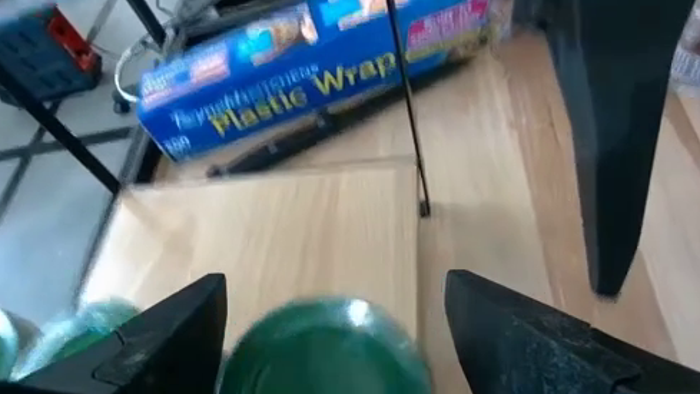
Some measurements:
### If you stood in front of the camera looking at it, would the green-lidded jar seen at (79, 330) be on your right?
yes

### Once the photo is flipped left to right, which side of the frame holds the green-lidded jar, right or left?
right

